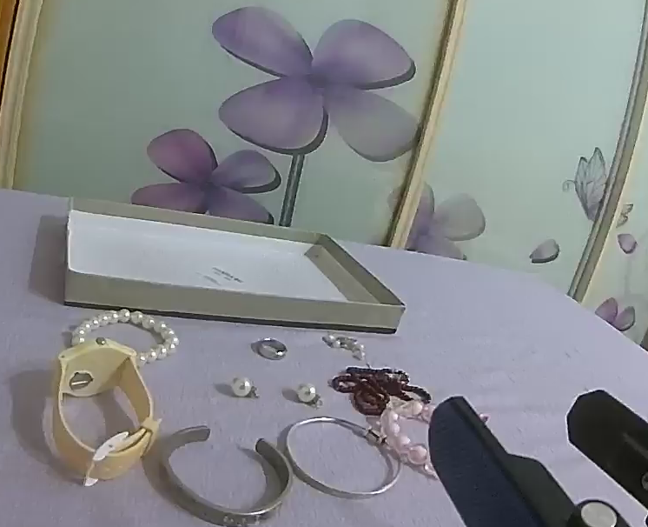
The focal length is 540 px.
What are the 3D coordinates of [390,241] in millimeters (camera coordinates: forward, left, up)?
(1185, -149, 49)

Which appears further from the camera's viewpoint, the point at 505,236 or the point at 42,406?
the point at 505,236

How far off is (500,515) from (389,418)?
260 millimetres

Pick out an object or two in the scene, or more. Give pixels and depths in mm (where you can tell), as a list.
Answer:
- shallow grey box lid [214, 310]: 404 mm
- pink bead bracelet [405, 430]
- thin silver bangle [344, 456]
- ring [270, 350]
- cream watch [101, 413]: 264 mm
- silver cuff [227, 478]: 251 mm

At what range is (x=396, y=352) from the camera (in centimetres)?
45.9

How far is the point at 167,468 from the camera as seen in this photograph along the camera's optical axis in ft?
0.774

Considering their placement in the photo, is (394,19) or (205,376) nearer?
(205,376)

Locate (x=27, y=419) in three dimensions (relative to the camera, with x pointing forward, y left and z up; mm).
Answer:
(235, 149, -82)

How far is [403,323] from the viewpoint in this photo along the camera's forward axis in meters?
0.525

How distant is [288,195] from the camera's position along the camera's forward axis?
1.060m

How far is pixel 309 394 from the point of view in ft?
1.117

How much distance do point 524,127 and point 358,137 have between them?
1.631ft

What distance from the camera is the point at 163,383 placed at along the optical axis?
0.310 m

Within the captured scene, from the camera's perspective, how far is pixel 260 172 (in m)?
1.017

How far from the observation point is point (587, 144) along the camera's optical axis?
1400 mm

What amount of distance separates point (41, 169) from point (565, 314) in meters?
0.911

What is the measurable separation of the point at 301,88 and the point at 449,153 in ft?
1.332
